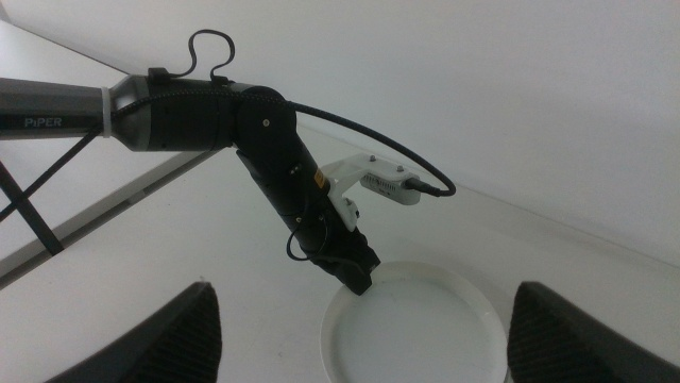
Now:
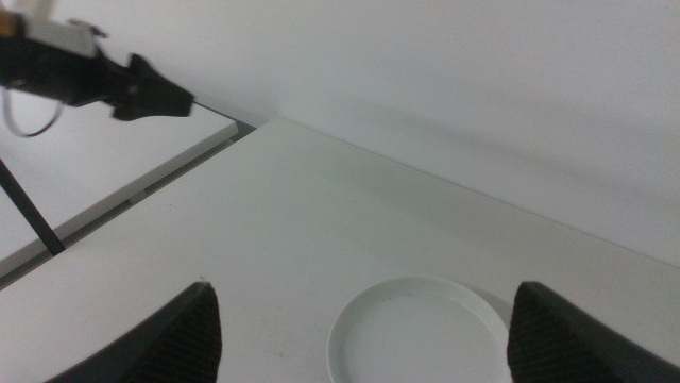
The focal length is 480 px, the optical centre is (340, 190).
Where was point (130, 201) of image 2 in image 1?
[129, 201]
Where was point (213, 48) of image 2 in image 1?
[211, 48]
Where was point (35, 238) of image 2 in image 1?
[34, 239]
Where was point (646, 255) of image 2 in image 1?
[645, 254]
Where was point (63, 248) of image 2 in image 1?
[61, 248]
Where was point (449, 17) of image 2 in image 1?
[448, 16]
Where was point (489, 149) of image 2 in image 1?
[488, 148]
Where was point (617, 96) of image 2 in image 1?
[616, 95]
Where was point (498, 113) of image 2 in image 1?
[497, 112]
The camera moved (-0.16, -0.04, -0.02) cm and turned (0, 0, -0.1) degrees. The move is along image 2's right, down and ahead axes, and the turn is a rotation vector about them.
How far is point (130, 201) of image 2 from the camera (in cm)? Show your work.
Same point in image 1: (129, 201)
Lens distortion: small
Corrected for the turn = (129, 201) rotated by (0, 0, 0.1) degrees = (129, 201)
Shift in x = 129 − 130 = -1 px, too small to triangulate
Estimated depth ≈ 80.2 cm
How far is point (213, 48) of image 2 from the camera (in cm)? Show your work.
Same point in image 1: (211, 48)
Lens distortion: small
Corrected for the turn = (211, 48) rotated by (0, 0, 0.1) degrees = (211, 48)
Shift in x = 211 − 213 = -2 px, too small to triangulate
Estimated depth ≈ 95.6 cm
